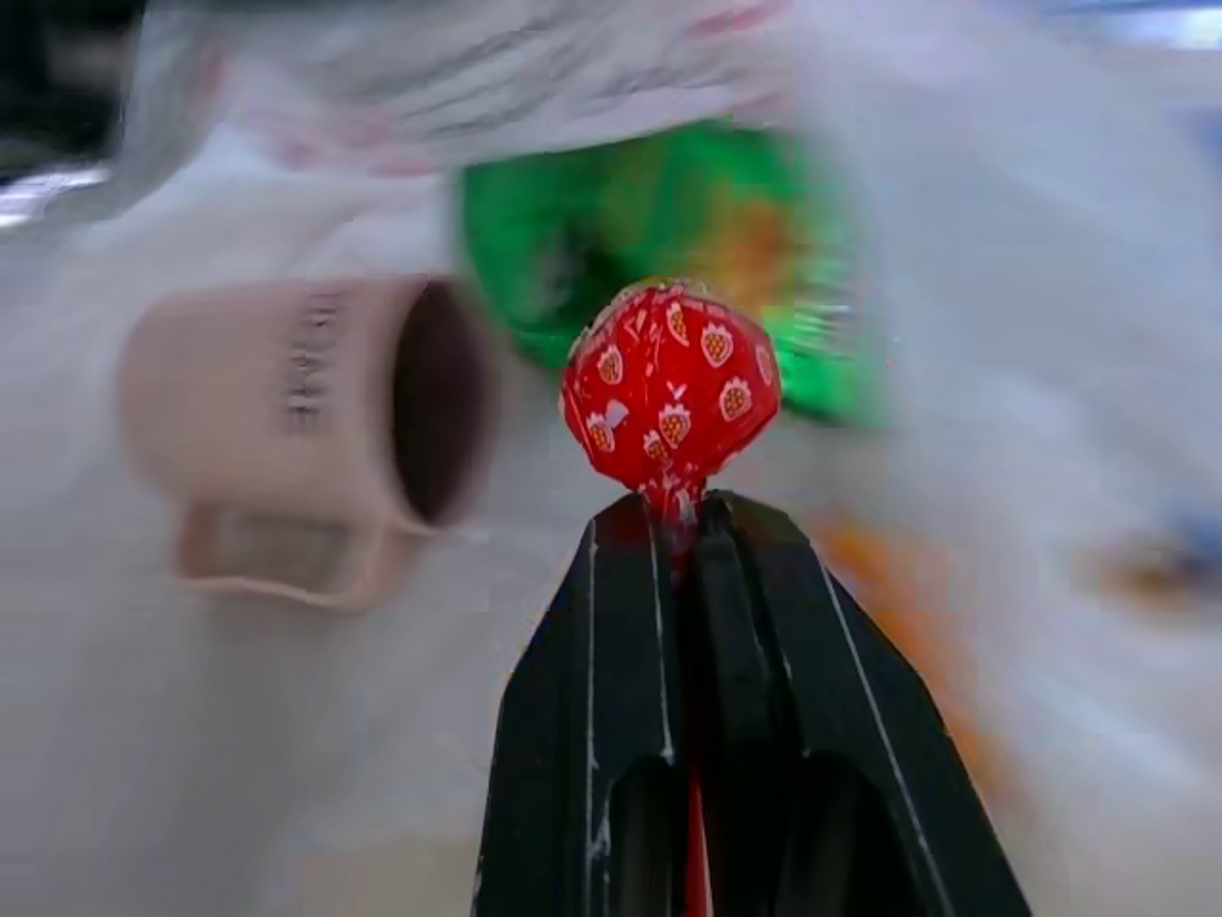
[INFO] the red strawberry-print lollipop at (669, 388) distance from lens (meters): 0.092
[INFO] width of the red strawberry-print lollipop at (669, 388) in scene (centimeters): 2.5
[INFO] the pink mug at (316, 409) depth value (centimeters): 20.1
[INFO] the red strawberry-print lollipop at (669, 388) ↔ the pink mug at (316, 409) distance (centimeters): 13.8
